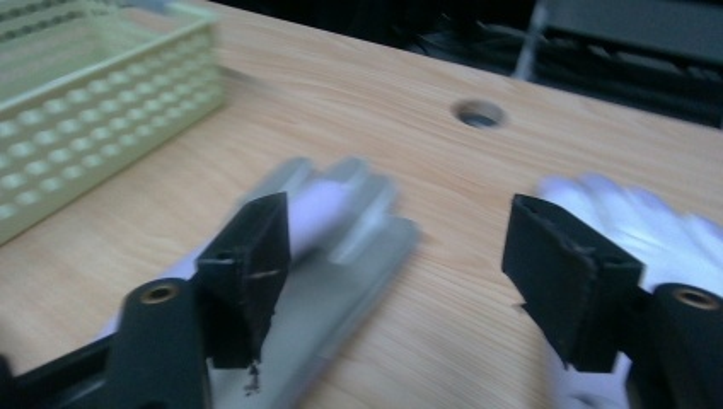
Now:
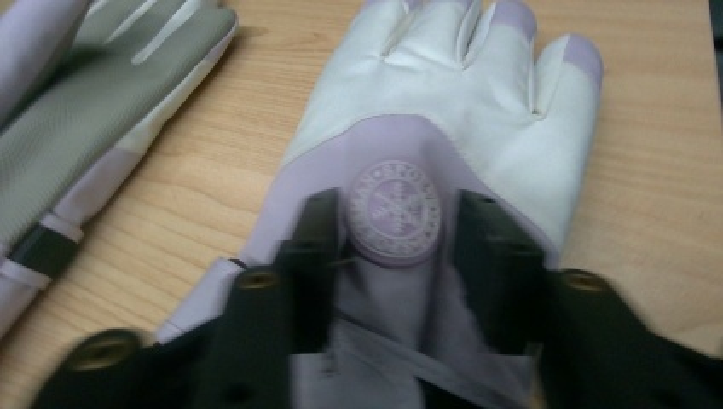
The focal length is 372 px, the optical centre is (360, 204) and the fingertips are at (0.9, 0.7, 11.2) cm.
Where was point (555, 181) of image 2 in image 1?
out of view
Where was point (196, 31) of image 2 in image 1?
[391, 243]
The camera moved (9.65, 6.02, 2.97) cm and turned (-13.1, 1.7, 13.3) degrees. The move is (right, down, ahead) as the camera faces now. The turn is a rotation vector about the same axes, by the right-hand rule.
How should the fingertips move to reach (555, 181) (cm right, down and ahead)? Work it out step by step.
Same point in image 1: out of view, so can't triangulate
Estimated depth ≈ 11.6 cm
Right of the camera = (x - centre x) · depth / focal length = (555 - 360) · 11.6 / 372 = 6.1 cm
Down from the camera = (y - centre y) · depth / focal length = (181 - 204) · 11.6 / 372 = -0.7 cm
From the fingertips = (right, down, depth) - fingertips = (6.1, -0.7, 11.6) - (0.9, 0.7, 11.2) = (5.2, -1.4, 0.4) cm
Would the fingertips close on that exact spot? no
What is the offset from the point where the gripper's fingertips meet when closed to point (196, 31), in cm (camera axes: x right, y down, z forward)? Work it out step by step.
Same point in image 1: (391, 243)
Lens distortion: small
Without the rotation = (391, 243) rotated by (13.1, -1.7, -13.3) degrees = (378, 151)
Disparity in x = 378 - 196 = 182 px
Pixels from centre = 378 - 360 = 18 px
Depth = (focal length · move right - pixels from centre · move ahead) / disparity = (372 · 9.65 - 18 · 2.97) / 182 = (3589.8 - 53.46) / 182 = 3536.34 / 182 = 19.4 cm
Right of the camera = (x - centre x) · depth / focal length = (196 - 360) · 19.4 / 372 = -8.6 cm
Down from the camera = (y - centre y) · depth / focal length = (31 - 204) · 19.4 / 372 = -9.0 cm
From the fingertips = (right, down, depth) - fingertips = (-8.6, -9.0, 19.4) - (0.9, 0.7, 11.2) = (-9.5, -9.7, 8.2) cm
Would the fingertips close on that exact spot? no
